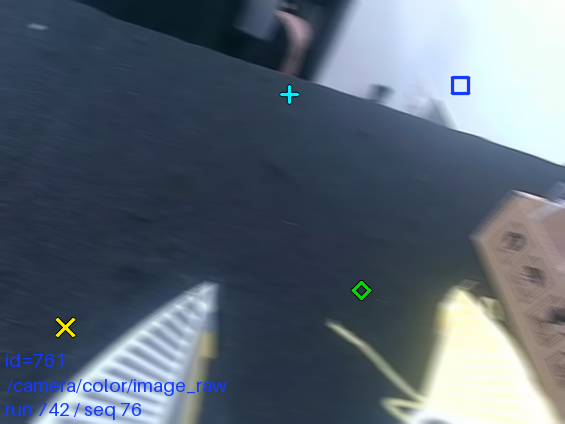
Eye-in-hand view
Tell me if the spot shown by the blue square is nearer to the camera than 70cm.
No.
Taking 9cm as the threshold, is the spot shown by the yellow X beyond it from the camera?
Yes.
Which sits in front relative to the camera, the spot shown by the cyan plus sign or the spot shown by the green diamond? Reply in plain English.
The spot shown by the green diamond is closest.
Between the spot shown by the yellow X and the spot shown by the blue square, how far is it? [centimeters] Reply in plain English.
Estimated: 126.8cm.
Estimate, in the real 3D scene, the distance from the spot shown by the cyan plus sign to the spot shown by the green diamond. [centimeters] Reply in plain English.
roughly 21.2cm
